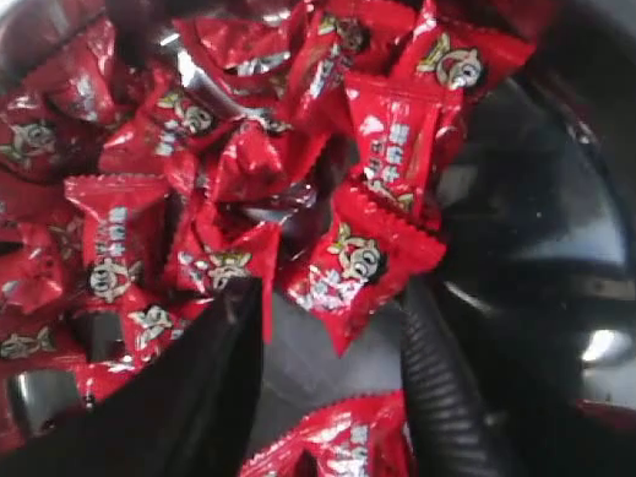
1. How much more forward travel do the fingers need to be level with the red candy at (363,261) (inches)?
0.8 in
